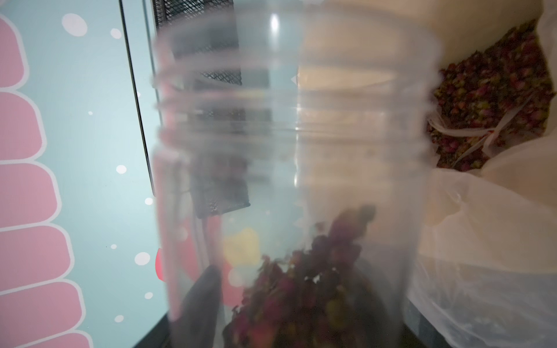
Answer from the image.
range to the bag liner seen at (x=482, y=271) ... 91 mm.
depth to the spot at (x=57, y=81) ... 325 mm.
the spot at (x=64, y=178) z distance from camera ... 347 mm.
